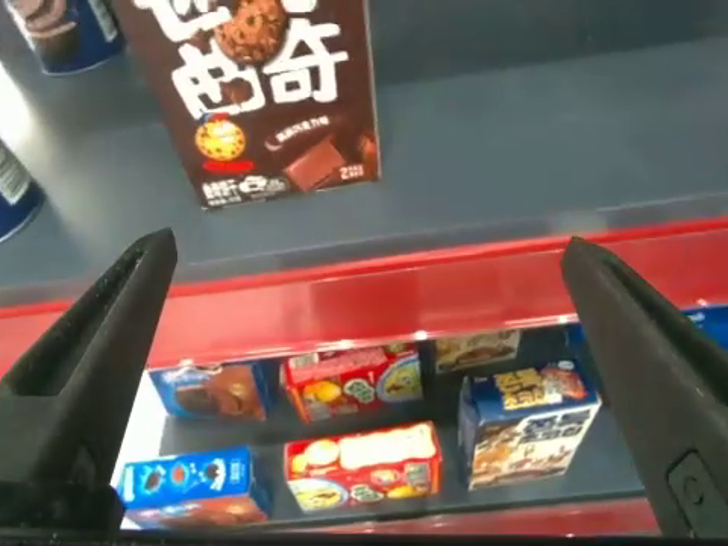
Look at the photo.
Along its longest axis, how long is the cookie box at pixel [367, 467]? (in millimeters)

About 151 mm.

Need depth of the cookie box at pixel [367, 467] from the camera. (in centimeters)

About 49.2 cm.

